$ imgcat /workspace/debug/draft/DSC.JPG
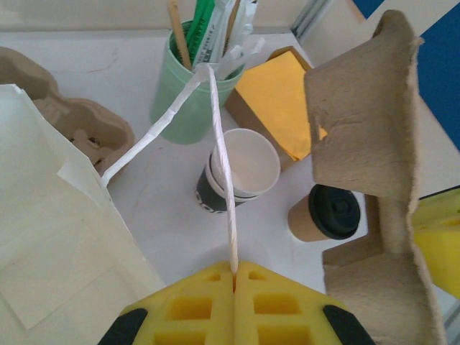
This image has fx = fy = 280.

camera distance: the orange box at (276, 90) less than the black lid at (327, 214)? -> No
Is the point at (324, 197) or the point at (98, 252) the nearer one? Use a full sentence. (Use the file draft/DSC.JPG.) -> In the comparison between the point at (324, 197) and the point at (98, 252), the closer to the camera is the point at (98, 252).
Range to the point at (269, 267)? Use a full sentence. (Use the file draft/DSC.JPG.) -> The image puts the point at (269, 267) at a depth of 17.2 inches.
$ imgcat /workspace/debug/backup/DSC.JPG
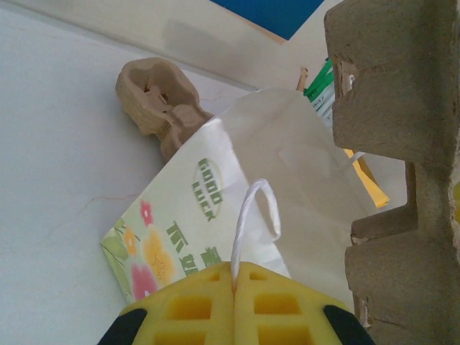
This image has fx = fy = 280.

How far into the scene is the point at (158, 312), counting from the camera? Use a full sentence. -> Looking through the camera, the point at (158, 312) is about 2.5 inches away.
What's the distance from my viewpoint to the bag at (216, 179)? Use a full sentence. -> The image puts the bag at (216, 179) at a depth of 6.9 inches.
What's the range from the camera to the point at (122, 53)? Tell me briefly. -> The depth of the point at (122, 53) is 19.8 inches.
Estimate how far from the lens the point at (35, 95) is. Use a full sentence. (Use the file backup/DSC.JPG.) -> The image puts the point at (35, 95) at a depth of 14.9 inches.
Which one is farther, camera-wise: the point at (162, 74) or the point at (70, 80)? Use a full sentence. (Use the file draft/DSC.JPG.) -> Between the point at (162, 74) and the point at (70, 80), the one lying at greater depth is the point at (70, 80).
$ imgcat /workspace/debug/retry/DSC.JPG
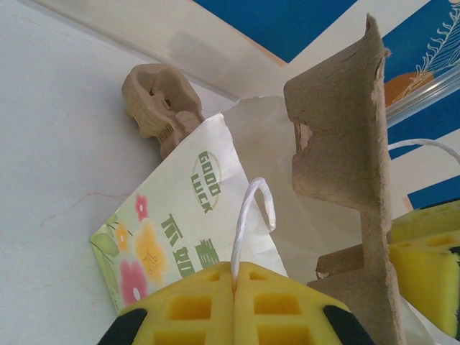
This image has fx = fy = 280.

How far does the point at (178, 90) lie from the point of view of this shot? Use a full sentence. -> Along the camera's viewing axis, the point at (178, 90) is 18.0 inches out.
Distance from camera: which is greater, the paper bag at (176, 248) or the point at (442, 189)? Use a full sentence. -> Between the paper bag at (176, 248) and the point at (442, 189), the more distant from the lens is the point at (442, 189).
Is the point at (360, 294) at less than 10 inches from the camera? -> Yes
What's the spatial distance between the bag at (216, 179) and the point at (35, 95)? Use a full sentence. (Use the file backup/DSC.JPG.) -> The vector from the bag at (216, 179) to the point at (35, 95) has a length of 13.6 inches.
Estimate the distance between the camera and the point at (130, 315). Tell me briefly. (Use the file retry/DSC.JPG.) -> The point at (130, 315) is at a depth of 2.4 inches.
